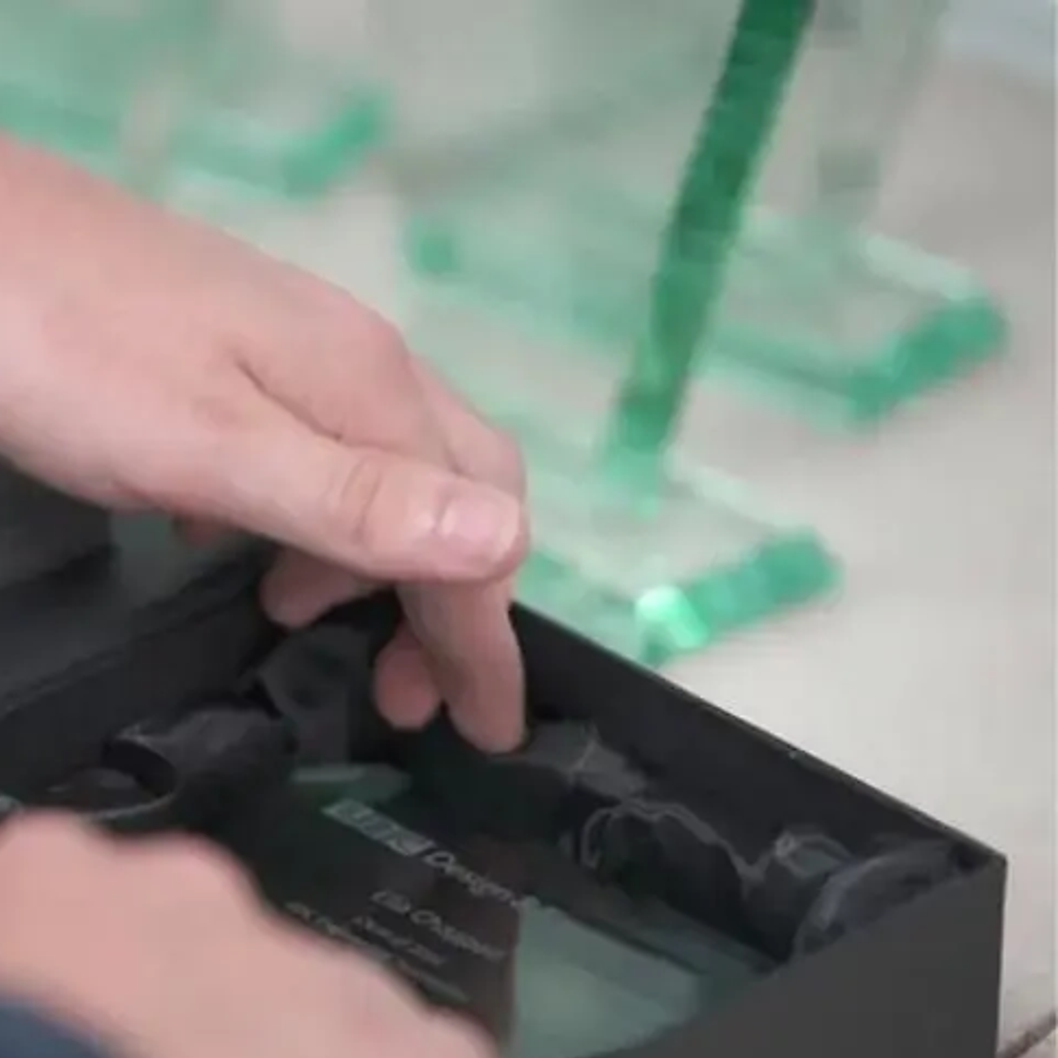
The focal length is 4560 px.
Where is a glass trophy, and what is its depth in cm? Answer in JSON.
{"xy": [485, 921], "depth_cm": 77.6}
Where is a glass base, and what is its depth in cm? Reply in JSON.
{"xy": [768, 310], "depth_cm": 110.0}
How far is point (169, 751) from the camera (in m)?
0.79
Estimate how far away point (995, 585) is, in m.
0.97
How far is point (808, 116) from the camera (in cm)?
112.1
